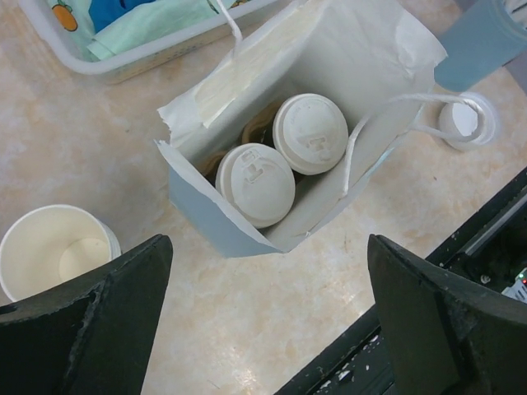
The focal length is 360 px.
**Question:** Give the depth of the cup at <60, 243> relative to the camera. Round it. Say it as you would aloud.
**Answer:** thirty-seven centimetres

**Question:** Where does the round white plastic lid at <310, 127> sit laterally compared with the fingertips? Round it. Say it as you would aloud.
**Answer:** right: four centimetres

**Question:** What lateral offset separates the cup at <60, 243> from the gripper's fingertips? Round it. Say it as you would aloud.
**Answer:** left: twenty-two centimetres

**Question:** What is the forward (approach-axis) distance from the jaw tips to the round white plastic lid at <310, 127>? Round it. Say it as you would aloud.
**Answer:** twenty-three centimetres

